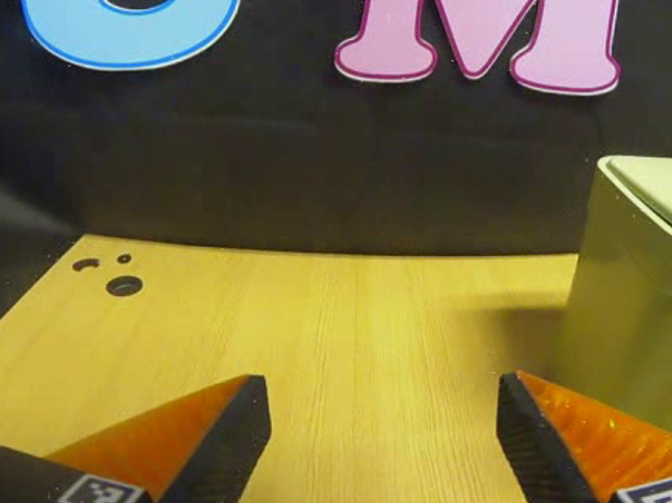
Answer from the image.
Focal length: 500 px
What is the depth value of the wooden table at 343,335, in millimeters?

about 580 mm

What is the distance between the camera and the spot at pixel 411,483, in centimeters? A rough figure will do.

about 39 cm

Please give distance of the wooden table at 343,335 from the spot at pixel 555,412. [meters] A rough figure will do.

about 0.46 m

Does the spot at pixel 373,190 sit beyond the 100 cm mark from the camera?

no

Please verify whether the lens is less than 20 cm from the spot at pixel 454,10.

no

